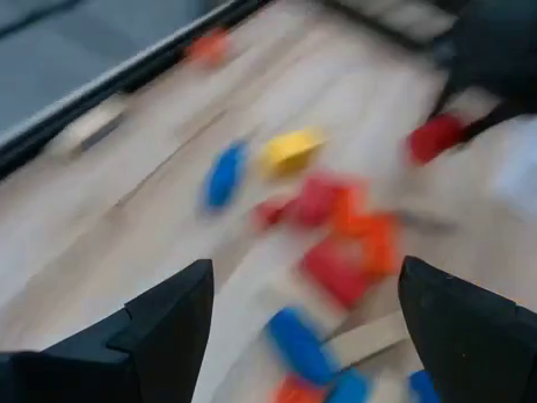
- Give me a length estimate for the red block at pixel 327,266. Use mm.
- 61 millimeters.
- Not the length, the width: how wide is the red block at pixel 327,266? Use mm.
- 36 millimeters.
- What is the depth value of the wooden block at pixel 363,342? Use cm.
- 32.3 centimeters.
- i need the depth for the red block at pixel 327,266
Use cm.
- 34.1 centimeters.
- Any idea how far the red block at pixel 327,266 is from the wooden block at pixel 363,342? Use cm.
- 7.1 centimeters.
